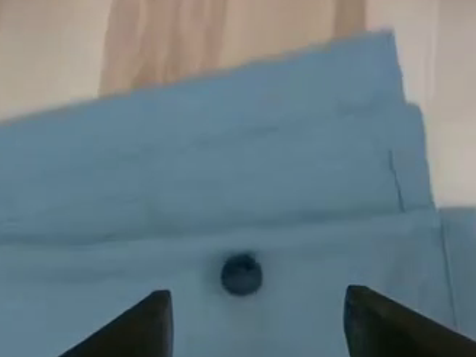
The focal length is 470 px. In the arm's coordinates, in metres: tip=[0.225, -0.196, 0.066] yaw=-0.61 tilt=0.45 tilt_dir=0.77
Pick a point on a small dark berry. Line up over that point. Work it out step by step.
Small dark berry: at (241, 275)
Going straight down, the gripper lands at: (225, 295)
Offset right in the picture ≈ 0.006 m
Offset up in the picture ≈ 0.008 m
Picture right, in the arm's axes = (cos(yaw), sin(yaw)) = (cos(-0.61), sin(-0.61)) = (0.820, -0.573)
Picture up, in the arm's axes = (-sin(yaw), cos(yaw)) = (0.573, 0.820)
Move = offset right × picture right + offset up × picture up = 0.006 × (0.820, -0.573) + 0.008 × (0.573, 0.820) = (0.010, 0.003) m
Goal = tip + move = (0.225, -0.196) + (0.010, 0.003) = (0.235, -0.193) m
Distance to move = √(0.010² + 0.003²) = 0.010 m
Lined up to begin with (within 0.02 m)? 0.010 < 0.02, so yes
